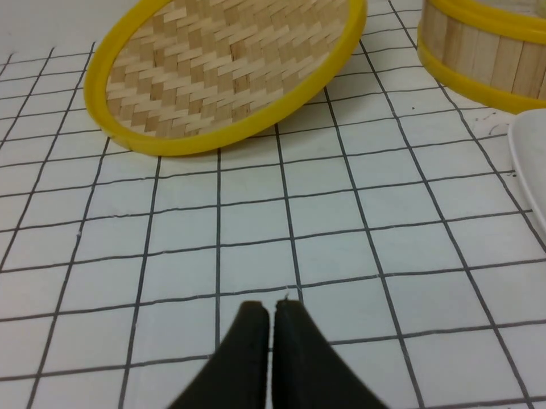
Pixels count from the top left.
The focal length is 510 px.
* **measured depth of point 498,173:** 13.9in
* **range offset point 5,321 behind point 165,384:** 1.6in
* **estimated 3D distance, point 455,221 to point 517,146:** 2.6in
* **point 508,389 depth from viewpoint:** 9.5in
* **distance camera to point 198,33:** 19.9in
